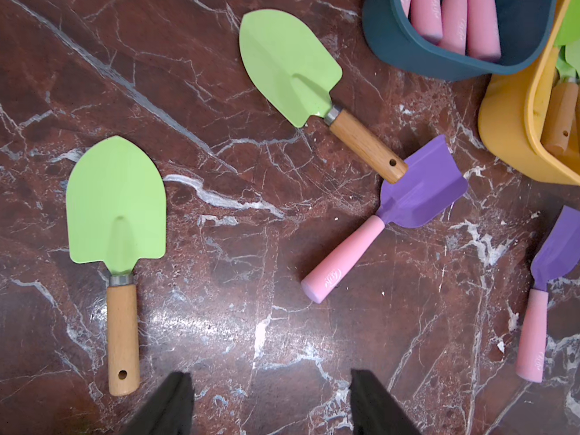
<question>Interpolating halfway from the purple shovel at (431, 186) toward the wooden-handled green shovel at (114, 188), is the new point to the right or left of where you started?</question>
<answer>left</answer>
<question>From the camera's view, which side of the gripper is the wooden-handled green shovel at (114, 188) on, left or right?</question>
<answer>left</answer>
